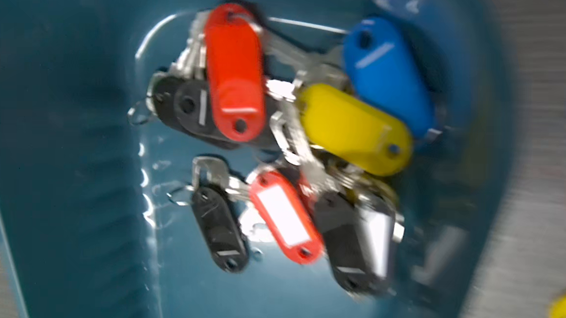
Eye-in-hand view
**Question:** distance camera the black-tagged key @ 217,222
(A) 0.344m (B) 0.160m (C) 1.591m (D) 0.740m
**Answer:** B

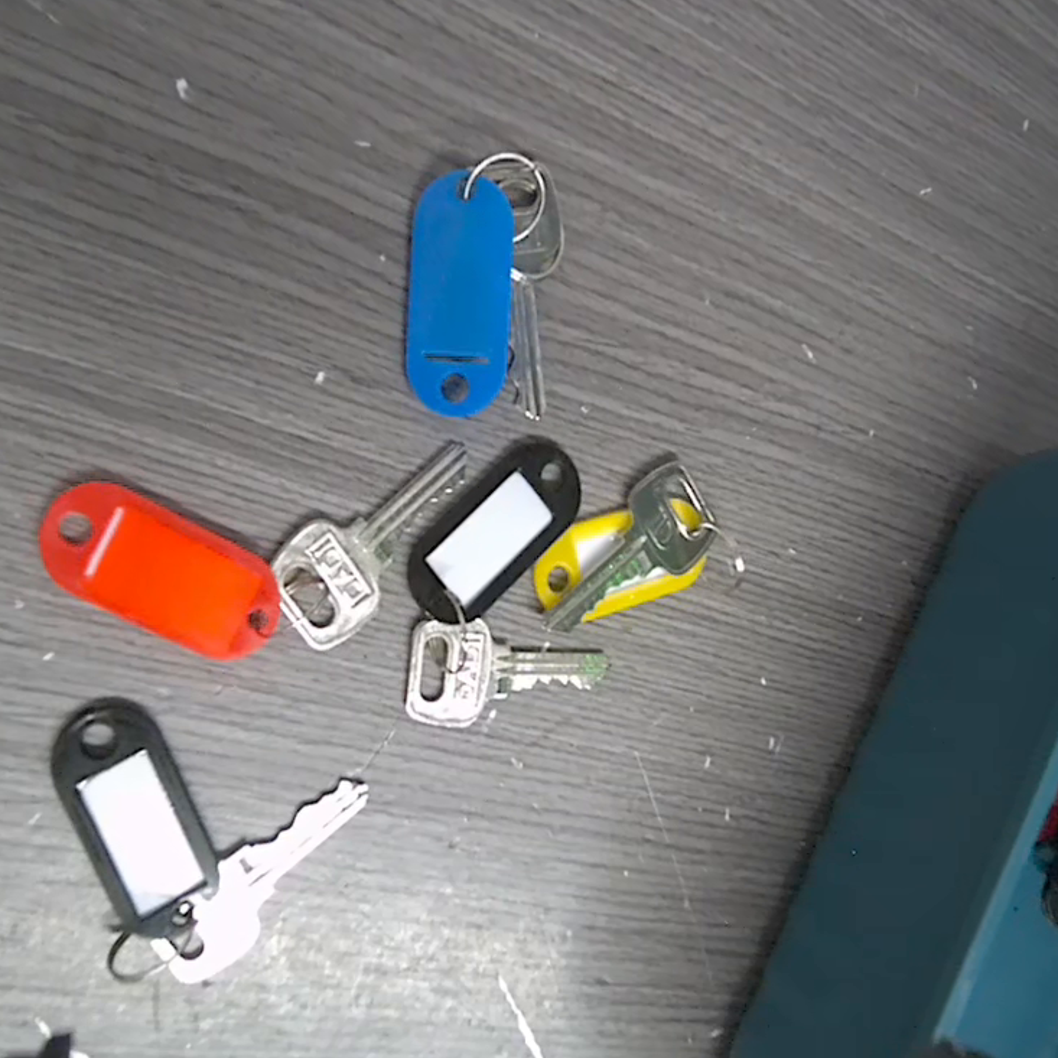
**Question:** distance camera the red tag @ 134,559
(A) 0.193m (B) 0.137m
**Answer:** A

